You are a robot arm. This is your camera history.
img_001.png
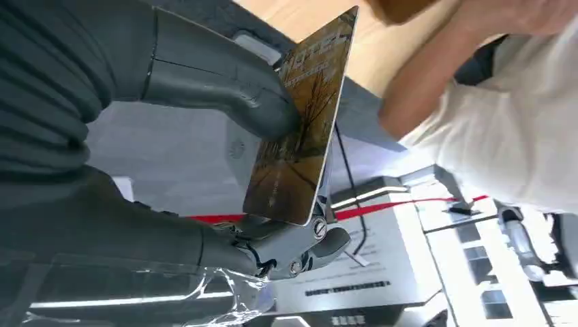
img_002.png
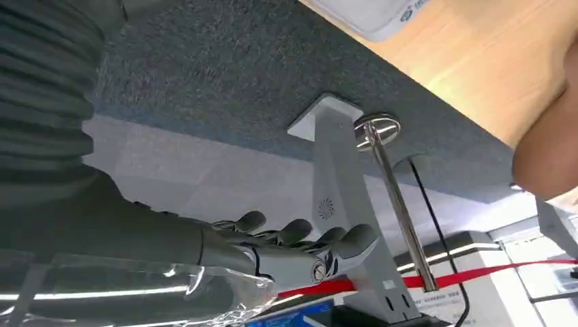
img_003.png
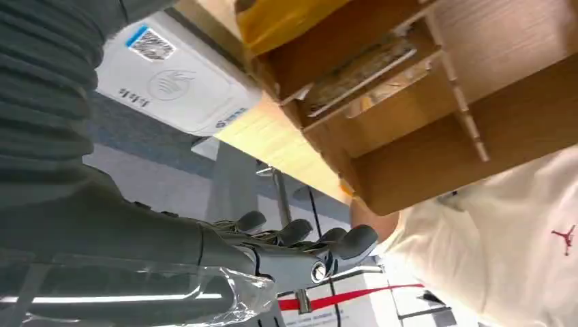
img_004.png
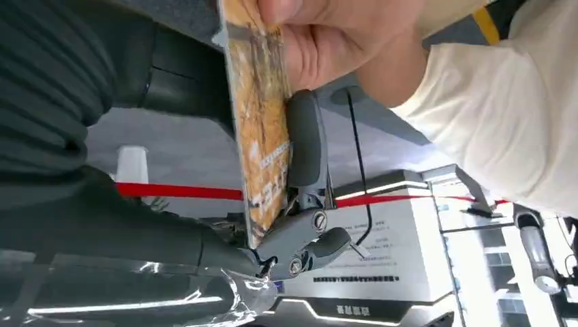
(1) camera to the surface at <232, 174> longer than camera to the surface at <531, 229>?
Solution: yep
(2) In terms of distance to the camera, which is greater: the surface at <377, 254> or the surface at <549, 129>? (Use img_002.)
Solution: The surface at <377, 254> is further away.
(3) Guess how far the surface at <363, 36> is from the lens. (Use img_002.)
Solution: I'd say 0.222 m.
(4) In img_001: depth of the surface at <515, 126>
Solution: The surface at <515, 126> sits about 0.511 m away.
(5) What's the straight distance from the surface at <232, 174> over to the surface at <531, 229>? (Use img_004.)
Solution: Best guess: 3.168 m.
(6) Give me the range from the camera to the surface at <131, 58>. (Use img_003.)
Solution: I'd say 0.204 m.
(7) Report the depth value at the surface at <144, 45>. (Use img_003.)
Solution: 0.198 m.
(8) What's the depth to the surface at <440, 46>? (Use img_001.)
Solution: The camera is 0.463 m from the surface at <440, 46>.
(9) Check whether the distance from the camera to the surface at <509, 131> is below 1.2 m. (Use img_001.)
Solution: yep
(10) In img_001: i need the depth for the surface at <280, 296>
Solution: Approximately 6.289 m.
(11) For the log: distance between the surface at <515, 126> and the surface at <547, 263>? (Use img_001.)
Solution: 1.355 m or so.
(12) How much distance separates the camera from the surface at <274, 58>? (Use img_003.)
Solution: It's roughly 0.212 m from the lens.
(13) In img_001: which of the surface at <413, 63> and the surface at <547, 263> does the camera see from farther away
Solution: The more distant is the surface at <547, 263>.
